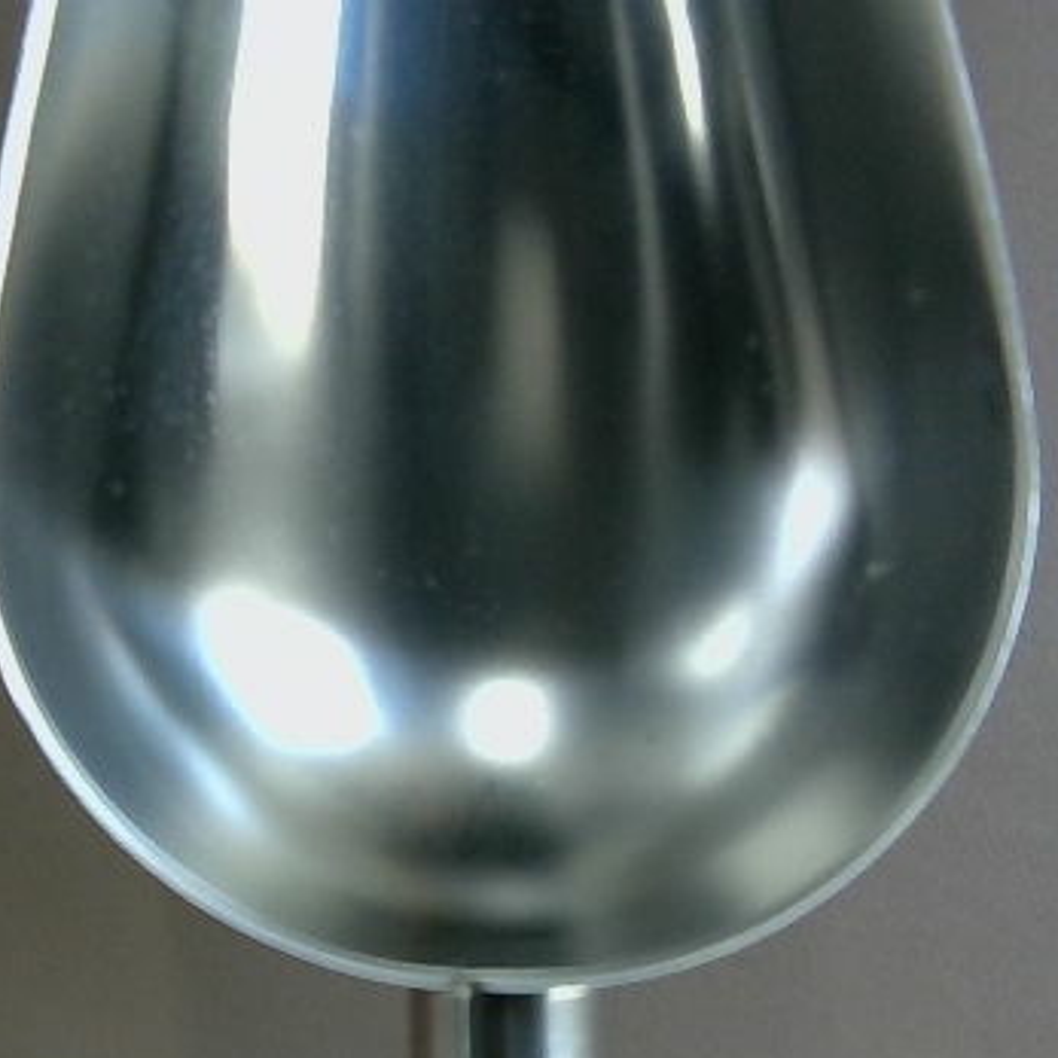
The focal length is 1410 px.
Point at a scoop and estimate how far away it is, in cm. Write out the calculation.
Position in the image: (504, 443)
Endpoints: (35, 731), (971, 731)
Apparent size = 971 − 35 = 936 px
Physical size ≈ 9.1 cm
Distance from the camera = focal length × physical size / apparent size = 1410 × 9.1 / 936 = 13.7 cm
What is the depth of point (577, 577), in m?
0.144
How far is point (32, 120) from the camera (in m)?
0.142
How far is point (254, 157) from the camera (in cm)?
14.5
